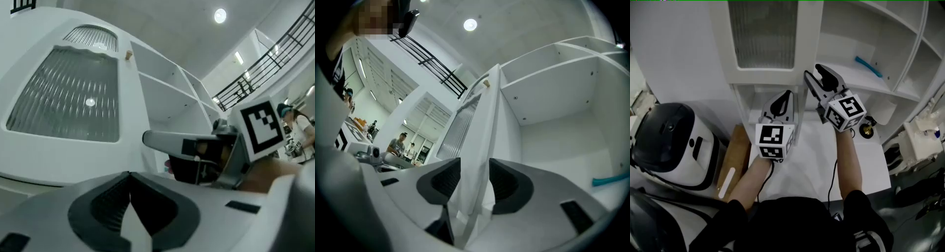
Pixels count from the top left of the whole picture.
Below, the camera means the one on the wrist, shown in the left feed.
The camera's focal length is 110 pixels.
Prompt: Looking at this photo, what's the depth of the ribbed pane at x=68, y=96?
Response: ~14.4 centimeters

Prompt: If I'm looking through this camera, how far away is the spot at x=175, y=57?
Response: ~460.9 centimeters

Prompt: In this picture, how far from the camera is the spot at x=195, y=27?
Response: ~339.7 centimeters

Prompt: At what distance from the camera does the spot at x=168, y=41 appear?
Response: ~383.7 centimeters

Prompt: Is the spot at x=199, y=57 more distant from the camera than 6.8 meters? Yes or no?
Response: No

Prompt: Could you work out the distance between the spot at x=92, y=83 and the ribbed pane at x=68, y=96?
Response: ~6.1 centimeters

